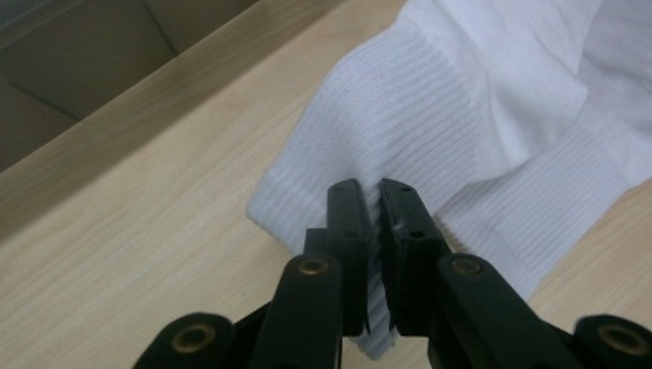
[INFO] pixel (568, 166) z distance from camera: 20.1 centimetres
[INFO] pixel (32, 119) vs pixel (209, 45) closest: Pixel (32, 119)
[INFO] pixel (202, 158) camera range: 18.9 centimetres
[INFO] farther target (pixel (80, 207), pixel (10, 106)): Pixel (80, 207)
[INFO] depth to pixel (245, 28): 20.3 centimetres
